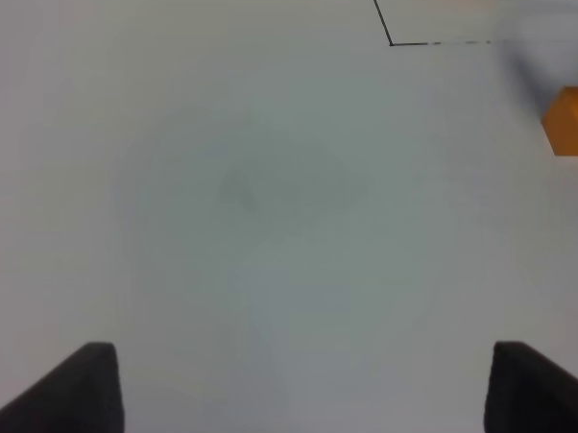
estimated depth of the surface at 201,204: 393 millimetres
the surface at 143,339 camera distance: 331 millimetres
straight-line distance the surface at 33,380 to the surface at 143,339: 59 millimetres
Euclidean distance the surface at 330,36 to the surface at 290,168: 159 millimetres
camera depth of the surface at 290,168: 419 millimetres
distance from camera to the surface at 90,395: 104 millimetres
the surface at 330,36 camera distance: 514 millimetres
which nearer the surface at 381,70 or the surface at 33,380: the surface at 33,380
